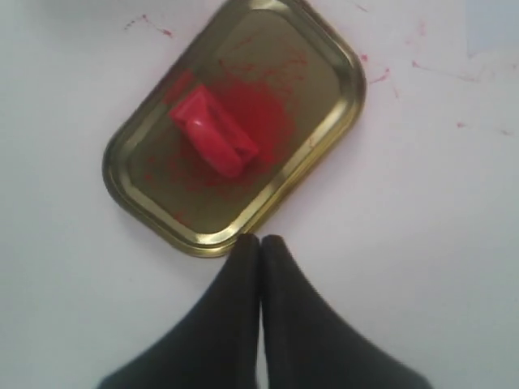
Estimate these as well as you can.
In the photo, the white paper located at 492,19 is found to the right of the gripper.
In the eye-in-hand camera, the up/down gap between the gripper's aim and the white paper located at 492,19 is 76 mm up.
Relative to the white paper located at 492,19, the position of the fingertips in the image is lower.
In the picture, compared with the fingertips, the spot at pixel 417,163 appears higher.
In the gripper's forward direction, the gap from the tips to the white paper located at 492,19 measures 131 mm.
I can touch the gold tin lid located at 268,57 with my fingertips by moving 7 mm right, 58 mm up and 112 mm forward.
